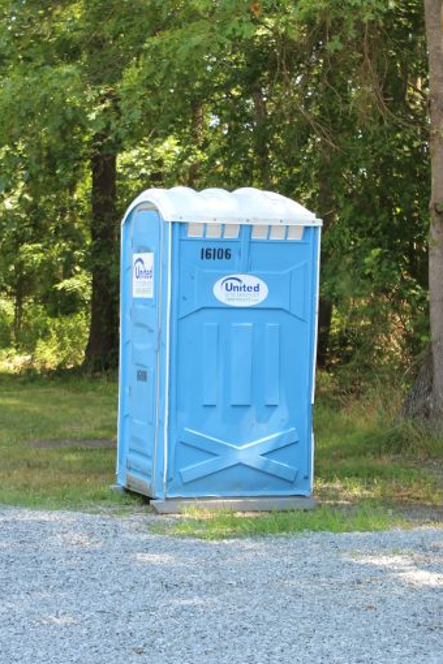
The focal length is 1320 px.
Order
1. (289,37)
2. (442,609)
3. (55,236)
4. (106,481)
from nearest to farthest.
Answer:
(442,609) → (106,481) → (289,37) → (55,236)

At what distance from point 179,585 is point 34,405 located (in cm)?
1171

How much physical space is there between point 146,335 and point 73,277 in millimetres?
15092

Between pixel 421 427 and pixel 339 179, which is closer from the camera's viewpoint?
pixel 421 427

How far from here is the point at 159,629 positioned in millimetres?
6399

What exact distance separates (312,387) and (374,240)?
18.7 feet

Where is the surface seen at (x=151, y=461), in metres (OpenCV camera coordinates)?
(-0.54, 1.01, 10.19)

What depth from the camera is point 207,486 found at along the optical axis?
10.2m

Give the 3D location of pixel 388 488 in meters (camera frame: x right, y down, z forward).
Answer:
(1.46, 1.36, 11.44)

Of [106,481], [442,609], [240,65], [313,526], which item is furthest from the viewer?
[240,65]

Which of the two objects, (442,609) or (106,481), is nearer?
(442,609)

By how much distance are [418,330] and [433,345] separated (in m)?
1.20

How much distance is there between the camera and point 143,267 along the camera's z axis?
1039 centimetres

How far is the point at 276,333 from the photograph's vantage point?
10.3 m

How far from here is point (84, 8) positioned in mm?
16366

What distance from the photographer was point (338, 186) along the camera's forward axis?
16332mm

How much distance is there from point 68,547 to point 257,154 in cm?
993

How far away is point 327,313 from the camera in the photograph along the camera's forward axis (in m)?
21.2

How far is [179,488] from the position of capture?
10.2 metres

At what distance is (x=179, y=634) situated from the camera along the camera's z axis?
248 inches

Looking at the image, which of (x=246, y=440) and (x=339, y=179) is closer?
(x=246, y=440)

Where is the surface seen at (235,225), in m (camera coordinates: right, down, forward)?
(0.10, -0.81, 10.13)

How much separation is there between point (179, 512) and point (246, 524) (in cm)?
76
